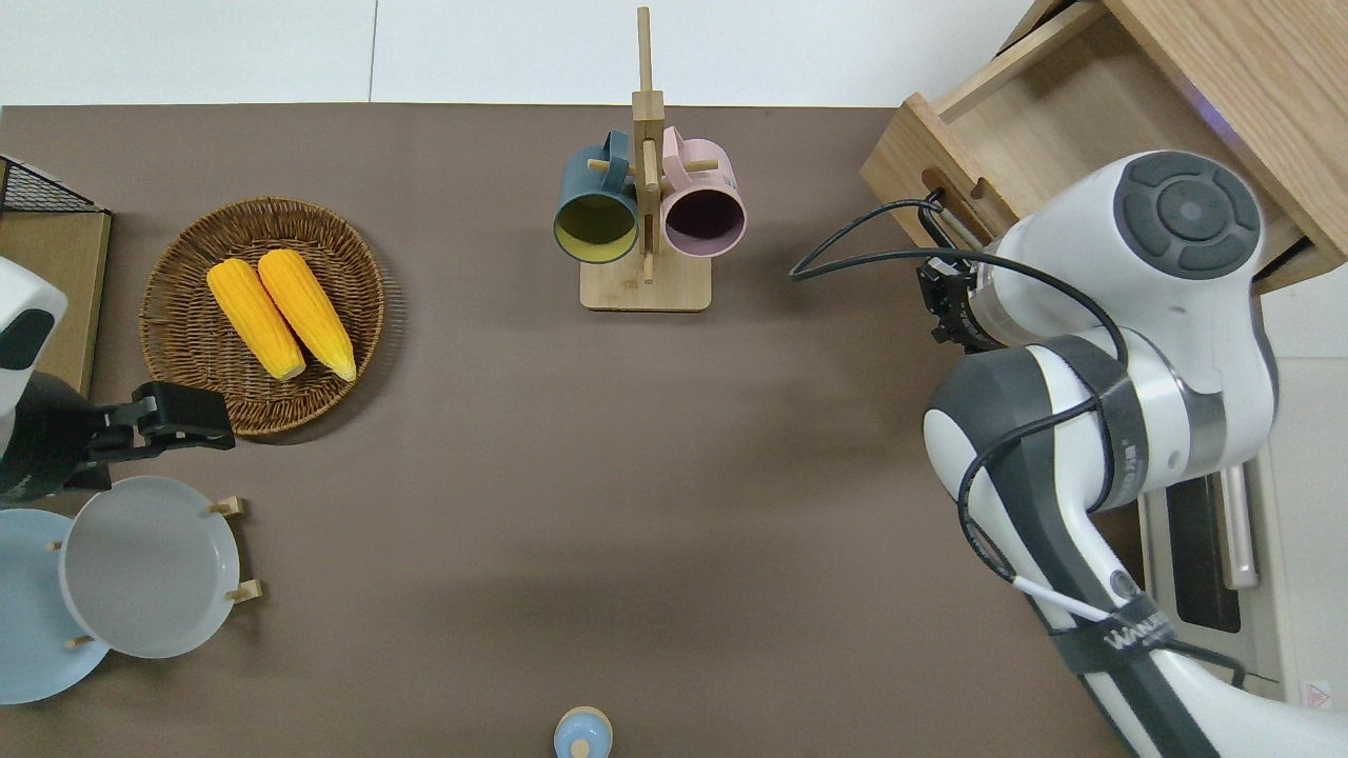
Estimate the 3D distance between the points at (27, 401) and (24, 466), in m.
0.033
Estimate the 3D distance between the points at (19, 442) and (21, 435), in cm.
0.4
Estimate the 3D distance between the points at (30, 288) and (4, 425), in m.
0.067
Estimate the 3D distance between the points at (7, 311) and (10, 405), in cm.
4.6
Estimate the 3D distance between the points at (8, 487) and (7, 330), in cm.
9.1
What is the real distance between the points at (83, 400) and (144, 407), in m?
0.028
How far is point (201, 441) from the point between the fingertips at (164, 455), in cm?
6.9
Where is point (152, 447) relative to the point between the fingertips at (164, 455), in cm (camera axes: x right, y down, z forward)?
3.9, -1.2, -6.7
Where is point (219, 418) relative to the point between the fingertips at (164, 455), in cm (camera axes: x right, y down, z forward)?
6.9, -2.9, -4.8
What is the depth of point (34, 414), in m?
0.373
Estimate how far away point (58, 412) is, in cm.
38.8
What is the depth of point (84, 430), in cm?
40.4
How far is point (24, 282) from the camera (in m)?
0.345
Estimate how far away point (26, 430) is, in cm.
36.8
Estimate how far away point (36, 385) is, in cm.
38.3
